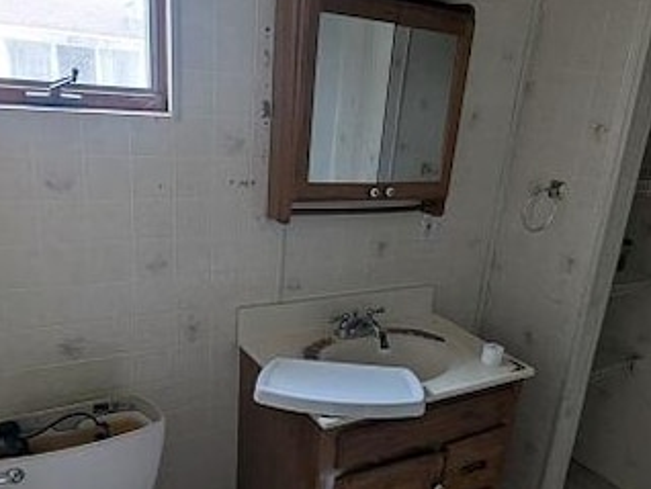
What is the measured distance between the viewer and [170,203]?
5.52ft

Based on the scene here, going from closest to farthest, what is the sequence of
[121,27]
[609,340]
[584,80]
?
1. [121,27]
2. [584,80]
3. [609,340]

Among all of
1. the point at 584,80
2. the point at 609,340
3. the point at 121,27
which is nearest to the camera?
the point at 121,27

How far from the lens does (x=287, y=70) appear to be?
1674 millimetres

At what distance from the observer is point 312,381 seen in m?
1.56

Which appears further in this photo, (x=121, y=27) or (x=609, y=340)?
(x=609, y=340)

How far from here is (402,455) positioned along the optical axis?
1.64m

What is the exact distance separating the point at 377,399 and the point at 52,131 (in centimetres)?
100

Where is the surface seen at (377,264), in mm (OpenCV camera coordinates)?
(184, 78, 2060)

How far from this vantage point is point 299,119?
66.0 inches

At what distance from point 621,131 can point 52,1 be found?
1571 millimetres

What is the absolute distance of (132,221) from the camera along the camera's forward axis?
1650 mm

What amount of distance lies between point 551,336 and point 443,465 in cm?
67

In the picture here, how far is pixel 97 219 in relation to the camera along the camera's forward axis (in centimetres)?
161

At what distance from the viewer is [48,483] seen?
4.59 ft

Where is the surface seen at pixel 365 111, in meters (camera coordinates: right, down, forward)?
(0.12, -0.38, 1.82)

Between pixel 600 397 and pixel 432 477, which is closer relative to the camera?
pixel 432 477

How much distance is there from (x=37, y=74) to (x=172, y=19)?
0.34 meters

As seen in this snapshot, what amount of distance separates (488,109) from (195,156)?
1.03m

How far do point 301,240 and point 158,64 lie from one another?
0.61 metres

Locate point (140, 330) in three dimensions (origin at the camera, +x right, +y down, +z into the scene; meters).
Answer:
(-0.51, 0.25, 1.73)

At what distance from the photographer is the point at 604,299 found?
2.01 m

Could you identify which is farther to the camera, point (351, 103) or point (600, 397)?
point (600, 397)
